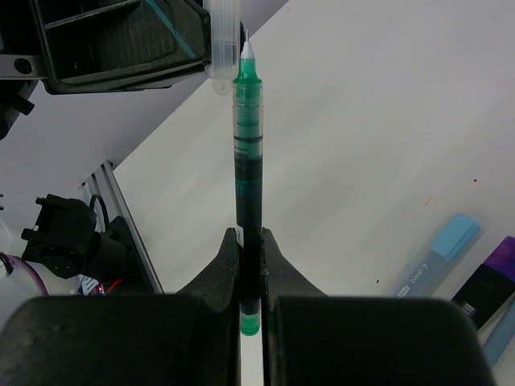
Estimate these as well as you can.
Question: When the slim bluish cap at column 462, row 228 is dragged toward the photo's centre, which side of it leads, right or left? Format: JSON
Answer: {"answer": "left"}

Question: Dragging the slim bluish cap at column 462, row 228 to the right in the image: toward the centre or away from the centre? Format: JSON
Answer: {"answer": "away from the centre"}

